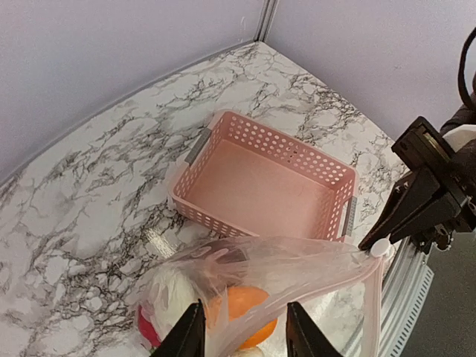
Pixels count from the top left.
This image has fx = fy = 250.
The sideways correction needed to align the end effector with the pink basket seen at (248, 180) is one centimetre right.
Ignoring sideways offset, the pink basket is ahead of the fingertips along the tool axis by thirty-eight centimetres.
